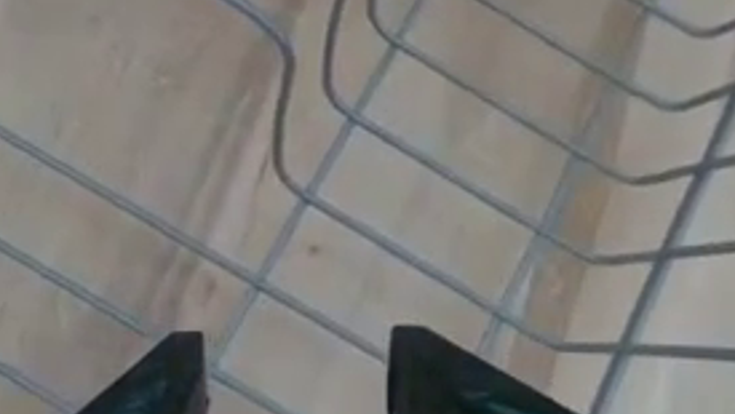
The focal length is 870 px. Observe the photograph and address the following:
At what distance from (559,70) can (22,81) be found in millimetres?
168

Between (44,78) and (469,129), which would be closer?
(44,78)

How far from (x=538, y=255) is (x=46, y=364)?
150mm

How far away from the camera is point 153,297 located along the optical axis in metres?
0.241

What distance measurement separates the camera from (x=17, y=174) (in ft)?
0.782

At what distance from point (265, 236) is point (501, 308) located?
7.3 centimetres

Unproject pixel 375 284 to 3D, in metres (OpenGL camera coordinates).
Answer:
(0.001, -0.023, -0.260)

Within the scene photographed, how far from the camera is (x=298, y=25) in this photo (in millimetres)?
272

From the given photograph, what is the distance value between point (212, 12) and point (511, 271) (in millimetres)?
121

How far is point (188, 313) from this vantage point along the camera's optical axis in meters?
0.242

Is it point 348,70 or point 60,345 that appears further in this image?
point 348,70

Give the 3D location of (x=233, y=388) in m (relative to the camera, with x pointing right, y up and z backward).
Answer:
(-0.038, -0.051, -0.240)

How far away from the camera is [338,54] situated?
0.898 ft

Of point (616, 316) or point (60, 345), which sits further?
point (616, 316)

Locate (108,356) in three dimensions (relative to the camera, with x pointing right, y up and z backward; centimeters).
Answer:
(-7.3, -4.2, -23.3)

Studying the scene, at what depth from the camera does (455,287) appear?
0.866ft

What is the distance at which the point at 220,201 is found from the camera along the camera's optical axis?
0.253m

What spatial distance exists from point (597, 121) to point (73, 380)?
0.181m

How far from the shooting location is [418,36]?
0.283m

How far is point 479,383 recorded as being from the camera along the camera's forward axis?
9.0 centimetres

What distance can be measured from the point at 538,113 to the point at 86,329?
15.5 centimetres
